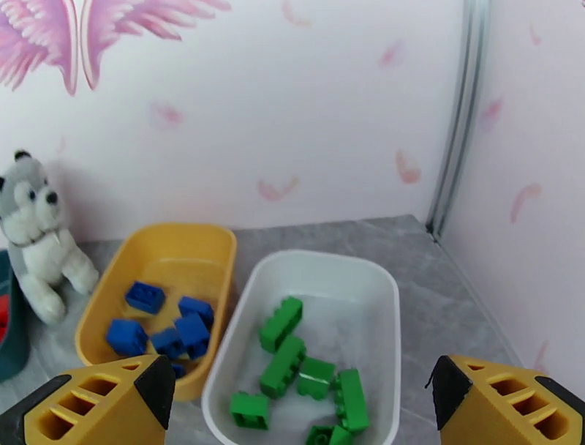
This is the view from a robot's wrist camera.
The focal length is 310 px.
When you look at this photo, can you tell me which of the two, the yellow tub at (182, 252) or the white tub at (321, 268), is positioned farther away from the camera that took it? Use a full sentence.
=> Of the two, the yellow tub at (182, 252) and the white tub at (321, 268), the farther is the yellow tub.
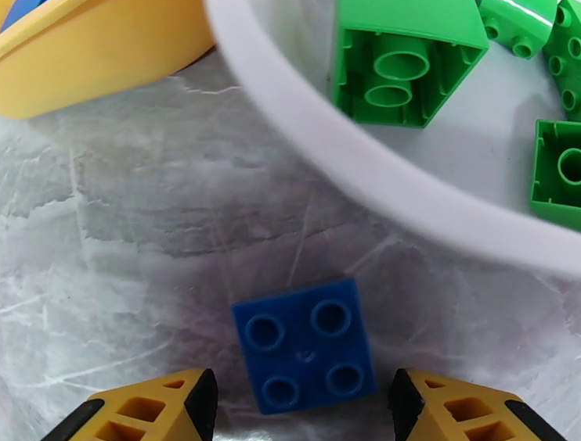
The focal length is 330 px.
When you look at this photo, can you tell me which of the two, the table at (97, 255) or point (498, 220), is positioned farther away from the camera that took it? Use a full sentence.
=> Of the two, the table at (97, 255) and point (498, 220), the farther is the table at (97, 255).
